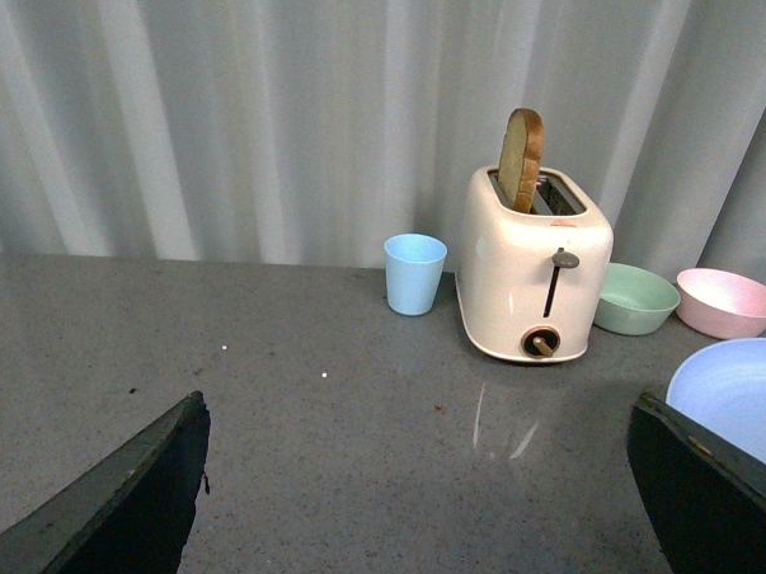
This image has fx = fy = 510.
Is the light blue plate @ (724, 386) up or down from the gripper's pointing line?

Down.

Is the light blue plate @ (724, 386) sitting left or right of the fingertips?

Right.

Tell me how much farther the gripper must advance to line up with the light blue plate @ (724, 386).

Approx. 26.2 centimeters.

